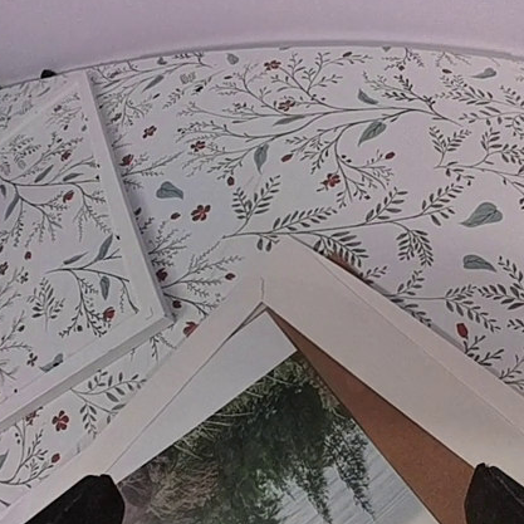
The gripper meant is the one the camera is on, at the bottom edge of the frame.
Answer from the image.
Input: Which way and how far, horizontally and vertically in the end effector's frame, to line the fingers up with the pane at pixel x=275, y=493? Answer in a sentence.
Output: It's 7 mm to the left and 121 mm down in the gripper's frame.
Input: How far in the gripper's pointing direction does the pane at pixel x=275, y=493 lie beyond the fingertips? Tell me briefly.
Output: 93 mm more.
